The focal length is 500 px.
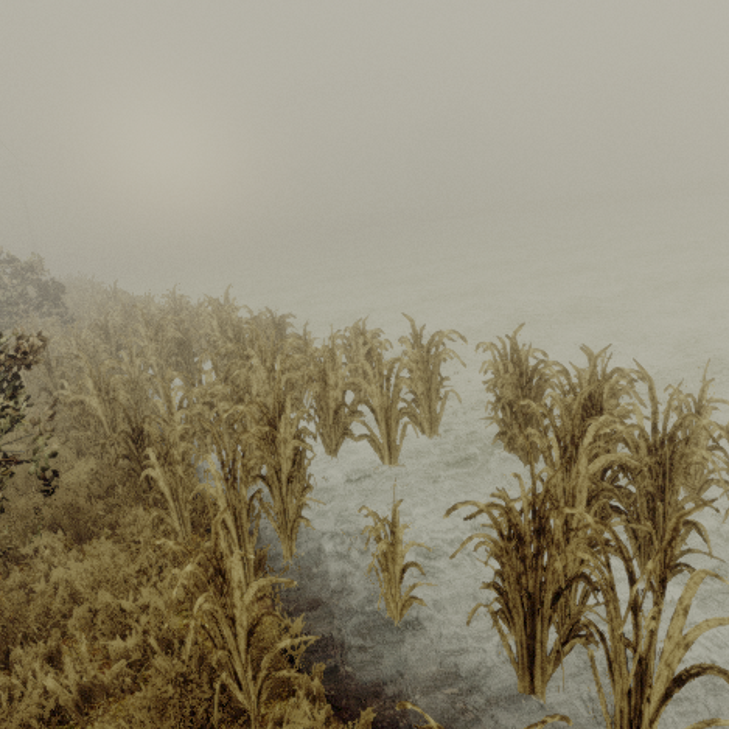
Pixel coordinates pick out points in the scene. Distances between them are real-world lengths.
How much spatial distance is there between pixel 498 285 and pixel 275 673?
17476 millimetres

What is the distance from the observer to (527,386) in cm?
596

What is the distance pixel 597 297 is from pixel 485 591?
12.9 metres

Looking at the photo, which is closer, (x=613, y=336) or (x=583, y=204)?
(x=613, y=336)

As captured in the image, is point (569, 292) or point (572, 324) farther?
point (569, 292)

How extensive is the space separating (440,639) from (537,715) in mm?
883

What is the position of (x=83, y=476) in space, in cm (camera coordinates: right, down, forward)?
(-351, 138, 634)

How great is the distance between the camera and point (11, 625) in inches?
166

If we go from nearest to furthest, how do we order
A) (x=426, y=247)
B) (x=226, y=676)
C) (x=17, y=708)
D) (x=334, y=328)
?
1. (x=226, y=676)
2. (x=17, y=708)
3. (x=334, y=328)
4. (x=426, y=247)

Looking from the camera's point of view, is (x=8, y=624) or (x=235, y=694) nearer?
(x=235, y=694)

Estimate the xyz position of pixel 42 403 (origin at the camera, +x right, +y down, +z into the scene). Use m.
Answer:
(-6.35, 0.74, 9.98)

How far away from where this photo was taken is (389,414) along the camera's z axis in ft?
21.1

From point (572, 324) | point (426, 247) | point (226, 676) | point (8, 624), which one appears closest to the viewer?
point (226, 676)

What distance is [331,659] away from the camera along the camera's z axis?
3983 mm

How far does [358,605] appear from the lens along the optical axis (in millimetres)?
4532

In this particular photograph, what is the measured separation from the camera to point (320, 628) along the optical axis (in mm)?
4298

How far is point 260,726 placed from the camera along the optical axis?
138 inches

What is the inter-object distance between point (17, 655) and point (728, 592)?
19.2 ft

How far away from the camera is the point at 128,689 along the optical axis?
12.7ft

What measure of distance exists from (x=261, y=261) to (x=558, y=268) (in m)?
34.2
